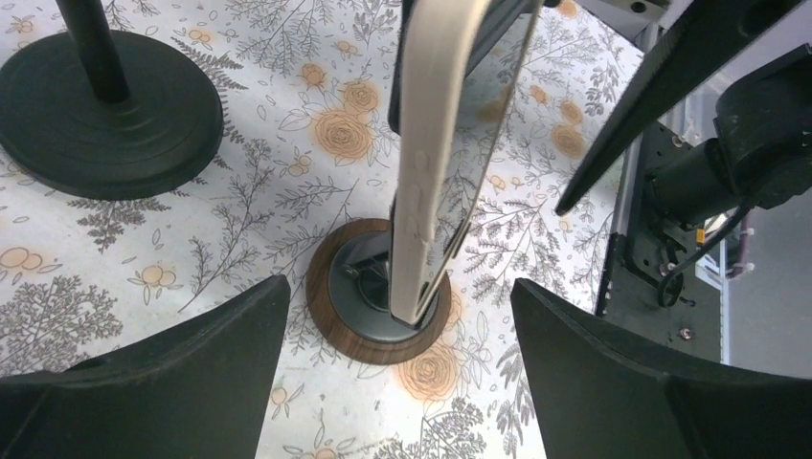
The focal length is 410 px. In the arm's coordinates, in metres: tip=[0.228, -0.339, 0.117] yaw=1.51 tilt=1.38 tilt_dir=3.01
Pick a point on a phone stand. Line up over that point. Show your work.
Phone stand: at (111, 109)
Spot straight below the gripper: (402, 285)
Gap right in the image ~ -0.143 m
Gap up in the image ~ 0.112 m
Image right, in the arm's axes = (cos(yaw), sin(yaw)) = (cos(1.51), sin(1.51)) = (0.061, 0.998)
Image up, in the arm's axes = (-sin(yaw), cos(yaw)) = (-0.998, 0.061)
Move = gap right * image right + gap up * image up = -0.143 * (0.061, 0.998) + 0.112 * (-0.998, 0.061) = (-0.120, -0.136) m
Target = tip + move = (0.228, -0.339) + (-0.120, -0.136) = (0.108, -0.475) m
Length of the move = sqrt((-0.120)**2 + (-0.136)**2) = 0.181 m
Lined up to begin with (within 0.02 m)? 0.181 >= 0.02, so no
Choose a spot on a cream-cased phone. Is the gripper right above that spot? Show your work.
Cream-cased phone: at (452, 102)
Spot straight below the gripper: (402, 285)
Gap right in the image ~ -0.020 m (measured parallel to the ground, though from here the point appears right of the landing spot)
Gap up in the image ~ 0.005 m
Image right, in the arm's axes = (cos(yaw), sin(yaw)) = (cos(1.51), sin(1.51)) = (0.061, 0.998)
Image up, in the arm's axes = (-sin(yaw), cos(yaw)) = (-0.998, 0.061)
Move = gap right * image right + gap up * image up = -0.020 * (0.061, 0.998) + 0.005 * (-0.998, 0.061) = (-0.006, -0.020) m
Target = tip + move = (0.228, -0.339) + (-0.006, -0.020) = (0.222, -0.359) m
Length of the move = sqrt((-0.006)**2 + (-0.020)**2) = 0.021 m
Lined up (within 0.02 m)? 0.021 >= 0.02, so no
